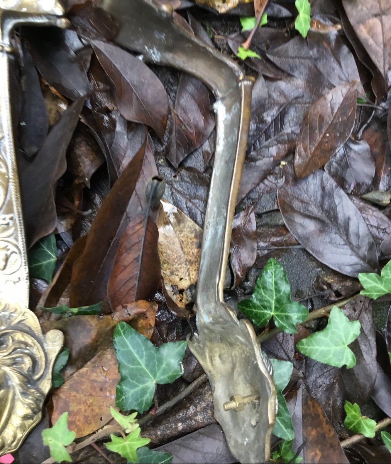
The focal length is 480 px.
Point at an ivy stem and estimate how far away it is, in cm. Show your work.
Pixel: (310, 318)
Endpoints: (258, 339), (357, 295)
Apparent size = sqrt((357 - 258)^2 + (339 - 295)^2) = 108 px
True size ≈ 6.2 cm
Depth = focal length * true size / apparent size = 480 * 6.2 / 108 = 27.6 cm
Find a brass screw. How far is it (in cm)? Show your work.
Pixel: (239, 402)
Endpoints: (222, 406), (259, 396)
Apparent size = sqrt((259 - 222)^2 + (406 - 396)^2) = 38 px
True size ≈ 1.8 cm
Depth = focal length * true size / apparent size = 480 * 1.8 / 38 = 22.7 cm
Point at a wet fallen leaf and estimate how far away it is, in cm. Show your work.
Pixel: (328, 223)
Endpoints: (287, 179), (370, 271)
Apparent size = sqrt((370 - 287)^2 + (271 - 179)^2) = 124 px
True size ≈ 7.2 cm
Depth = focal length * true size / apparent size = 480 * 7.2 / 124 = 27.9 cm
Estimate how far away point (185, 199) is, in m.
0.286
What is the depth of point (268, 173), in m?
0.289
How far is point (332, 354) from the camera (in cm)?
25.5
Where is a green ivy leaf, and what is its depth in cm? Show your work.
Pixel: (143, 366)
Endpoints: (135, 409), (148, 339)
Apparent size = sqrt((148 - 135)^2 + (409 - 339)^2) = 71 px
True size ≈ 3.6 cm
Depth = focal length * true size / apparent size = 480 * 3.6 / 71 = 24.3 cm
